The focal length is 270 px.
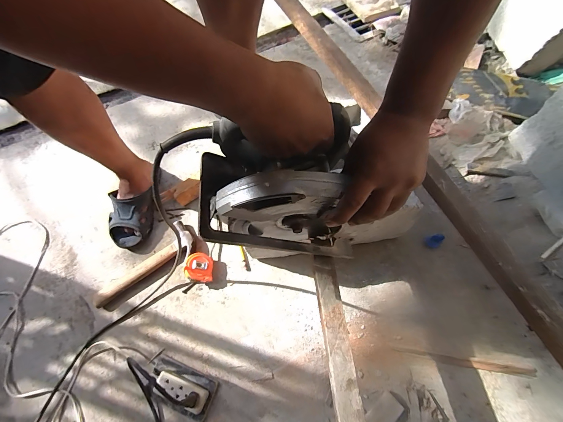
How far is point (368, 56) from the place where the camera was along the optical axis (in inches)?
39.92

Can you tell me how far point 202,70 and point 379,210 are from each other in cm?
22.8

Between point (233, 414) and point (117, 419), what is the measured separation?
0.25 m

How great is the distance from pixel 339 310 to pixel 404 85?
1.059ft

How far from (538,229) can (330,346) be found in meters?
0.62

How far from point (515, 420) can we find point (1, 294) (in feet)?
4.04

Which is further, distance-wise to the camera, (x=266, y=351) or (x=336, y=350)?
(x=266, y=351)

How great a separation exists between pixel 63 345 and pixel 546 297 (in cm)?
102.4

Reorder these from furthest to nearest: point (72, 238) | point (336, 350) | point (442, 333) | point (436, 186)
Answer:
point (72, 238) > point (442, 333) > point (436, 186) > point (336, 350)

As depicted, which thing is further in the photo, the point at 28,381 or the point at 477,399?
the point at 28,381

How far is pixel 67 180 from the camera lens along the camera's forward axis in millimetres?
851

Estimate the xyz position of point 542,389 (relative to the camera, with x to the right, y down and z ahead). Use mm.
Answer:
(543, 372, 555)

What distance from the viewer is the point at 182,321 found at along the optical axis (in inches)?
25.84

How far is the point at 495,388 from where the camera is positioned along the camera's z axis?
55.9cm

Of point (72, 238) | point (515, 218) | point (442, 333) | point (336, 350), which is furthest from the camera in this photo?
point (72, 238)

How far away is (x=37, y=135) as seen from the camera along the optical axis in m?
0.94

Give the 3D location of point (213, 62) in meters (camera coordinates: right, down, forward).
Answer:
(-0.053, -0.116, 0.209)

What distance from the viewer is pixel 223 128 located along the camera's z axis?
317 millimetres

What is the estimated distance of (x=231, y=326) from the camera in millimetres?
645

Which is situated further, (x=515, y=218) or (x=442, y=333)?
(x=515, y=218)

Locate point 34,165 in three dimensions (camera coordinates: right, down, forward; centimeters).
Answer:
(-81.6, -15.0, 87.9)

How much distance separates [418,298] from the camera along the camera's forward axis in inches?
25.35

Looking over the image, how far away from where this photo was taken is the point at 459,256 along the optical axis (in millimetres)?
664
